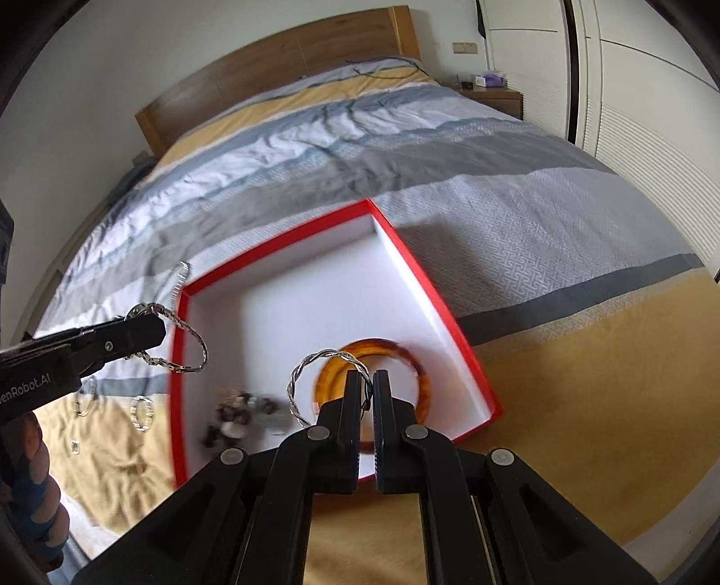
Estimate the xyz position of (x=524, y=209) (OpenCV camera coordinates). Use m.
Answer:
(0.159, -0.098, 0.234)

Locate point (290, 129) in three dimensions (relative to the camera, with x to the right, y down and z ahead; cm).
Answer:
(-23.0, -53.6, 69.2)

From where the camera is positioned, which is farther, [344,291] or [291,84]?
[291,84]

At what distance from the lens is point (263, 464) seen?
0.222 ft

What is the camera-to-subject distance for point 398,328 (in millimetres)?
196

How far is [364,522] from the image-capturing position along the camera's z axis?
12.0 centimetres

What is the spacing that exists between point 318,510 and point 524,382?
0.480 feet

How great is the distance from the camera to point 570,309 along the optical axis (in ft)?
0.538

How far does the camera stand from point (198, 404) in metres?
0.184

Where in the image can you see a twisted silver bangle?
(311, 369)

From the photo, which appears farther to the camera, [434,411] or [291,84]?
[291,84]

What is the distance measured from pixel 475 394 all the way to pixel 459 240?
0.467 ft

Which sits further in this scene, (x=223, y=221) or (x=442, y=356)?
(x=223, y=221)

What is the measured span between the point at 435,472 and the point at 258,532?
4.5 centimetres

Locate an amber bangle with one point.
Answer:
(421, 383)

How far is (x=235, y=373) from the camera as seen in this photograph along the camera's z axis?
0.667ft

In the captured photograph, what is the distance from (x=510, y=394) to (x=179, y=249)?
46.9 cm

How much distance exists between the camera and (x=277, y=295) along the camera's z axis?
0.795ft

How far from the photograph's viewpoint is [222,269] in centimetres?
23.4

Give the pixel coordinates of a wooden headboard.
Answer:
(279,68)
